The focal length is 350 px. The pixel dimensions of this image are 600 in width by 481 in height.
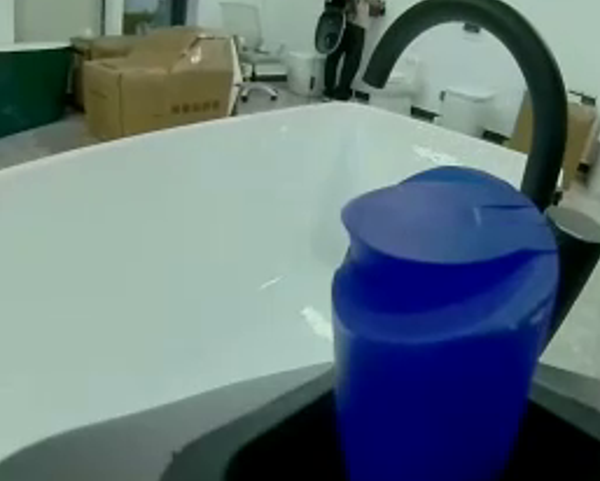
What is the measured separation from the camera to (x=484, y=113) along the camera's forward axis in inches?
100.13

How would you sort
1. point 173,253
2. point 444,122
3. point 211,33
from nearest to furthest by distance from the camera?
1. point 173,253
2. point 211,33
3. point 444,122

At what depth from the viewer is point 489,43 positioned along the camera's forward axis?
8.427 feet

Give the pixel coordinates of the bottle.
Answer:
(437,360)

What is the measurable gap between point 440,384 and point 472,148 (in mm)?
949

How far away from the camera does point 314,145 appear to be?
101.5 centimetres

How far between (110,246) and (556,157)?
71.6cm

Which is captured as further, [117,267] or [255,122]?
[255,122]

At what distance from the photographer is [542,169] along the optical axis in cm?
17.4

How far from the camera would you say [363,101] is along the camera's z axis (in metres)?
3.566

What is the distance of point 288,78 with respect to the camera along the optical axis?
3544 millimetres

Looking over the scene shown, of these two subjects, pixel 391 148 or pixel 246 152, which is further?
pixel 391 148

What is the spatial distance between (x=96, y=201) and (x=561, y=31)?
333.7 centimetres

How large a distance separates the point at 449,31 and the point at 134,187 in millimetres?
3308

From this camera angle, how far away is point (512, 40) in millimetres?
165

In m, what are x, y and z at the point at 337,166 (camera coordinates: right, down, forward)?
(0.111, -0.230, 1.087)

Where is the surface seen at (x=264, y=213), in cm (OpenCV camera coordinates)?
(-9.3, -7.0, 95.4)

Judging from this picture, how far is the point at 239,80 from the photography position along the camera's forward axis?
220.7 centimetres
